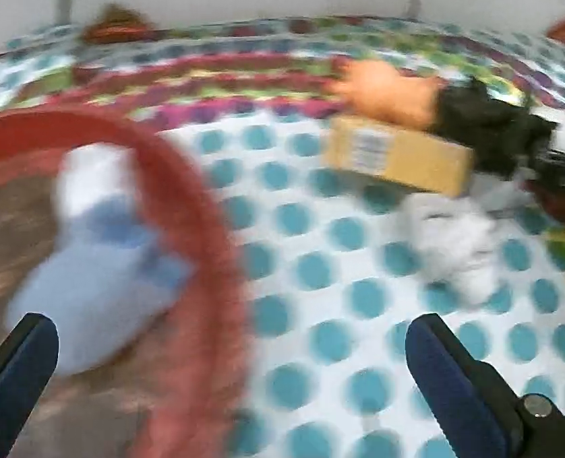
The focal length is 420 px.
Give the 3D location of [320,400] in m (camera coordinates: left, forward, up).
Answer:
(-0.021, 0.197, -0.086)

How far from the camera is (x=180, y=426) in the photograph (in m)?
0.185

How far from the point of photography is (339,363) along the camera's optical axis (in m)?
0.209

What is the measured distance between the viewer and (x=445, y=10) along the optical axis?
0.399 metres

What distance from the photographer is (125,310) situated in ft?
0.610

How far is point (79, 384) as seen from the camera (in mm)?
192

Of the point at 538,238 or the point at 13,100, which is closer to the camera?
the point at 538,238

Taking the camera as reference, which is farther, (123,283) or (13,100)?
(13,100)

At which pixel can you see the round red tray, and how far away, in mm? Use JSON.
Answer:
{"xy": [214, 212], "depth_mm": 215}

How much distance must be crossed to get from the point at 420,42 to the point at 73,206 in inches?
14.26

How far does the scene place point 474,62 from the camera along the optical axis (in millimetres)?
369

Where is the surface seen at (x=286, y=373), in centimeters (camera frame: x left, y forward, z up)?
(-0.3, 20.5, -7.4)

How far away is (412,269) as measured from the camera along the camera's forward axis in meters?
0.240

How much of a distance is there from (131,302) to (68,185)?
78mm

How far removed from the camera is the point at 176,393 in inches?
7.65

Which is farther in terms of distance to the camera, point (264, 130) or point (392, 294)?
point (264, 130)

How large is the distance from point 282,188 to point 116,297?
131 mm

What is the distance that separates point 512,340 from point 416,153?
4.95 inches
